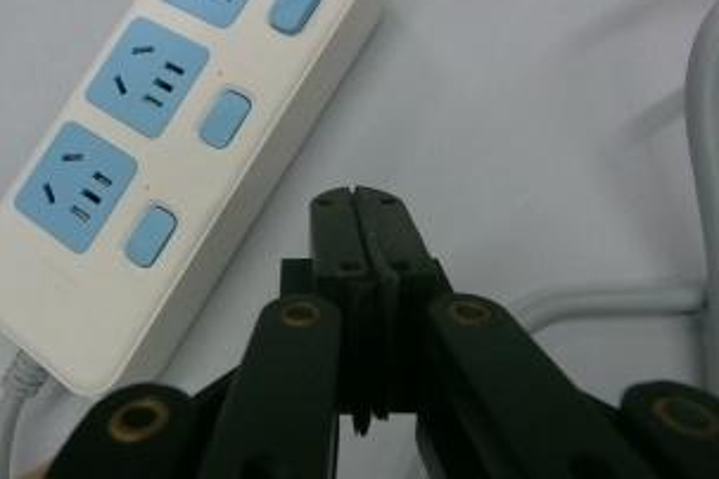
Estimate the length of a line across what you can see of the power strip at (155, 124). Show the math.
Real span ≈ 7.3 cm
Opposite edges: (83, 79), (266, 194)
Span in pixels = √((266 - 83)² + (194 - 79)²) = 216 px
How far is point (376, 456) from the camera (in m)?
0.15
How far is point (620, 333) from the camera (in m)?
0.15
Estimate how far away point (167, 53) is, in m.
0.17
